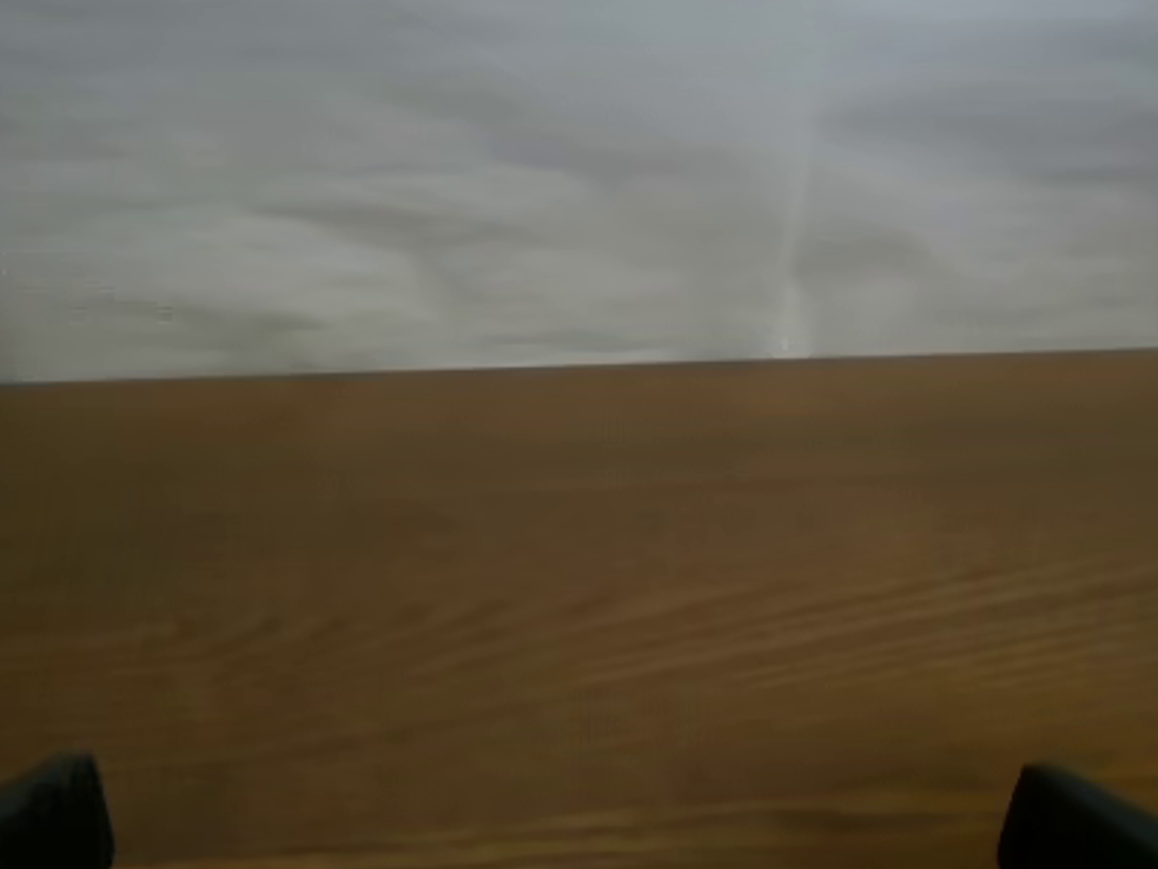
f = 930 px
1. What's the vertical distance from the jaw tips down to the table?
about 7 inches
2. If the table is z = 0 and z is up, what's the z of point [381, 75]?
about 7 inches
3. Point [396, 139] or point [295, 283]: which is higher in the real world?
point [396, 139]
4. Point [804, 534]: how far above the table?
about 0 inches
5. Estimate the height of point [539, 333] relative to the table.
about 1 inch
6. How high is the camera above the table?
about 10 inches
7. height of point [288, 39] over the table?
about 8 inches
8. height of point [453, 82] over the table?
about 7 inches
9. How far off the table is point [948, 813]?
about 0 inches
